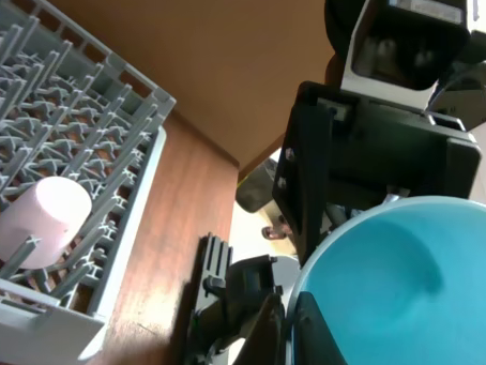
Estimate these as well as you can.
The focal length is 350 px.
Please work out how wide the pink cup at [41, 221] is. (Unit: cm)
About 7.2 cm across.
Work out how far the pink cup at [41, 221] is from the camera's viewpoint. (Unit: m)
It's roughly 0.340 m from the lens.
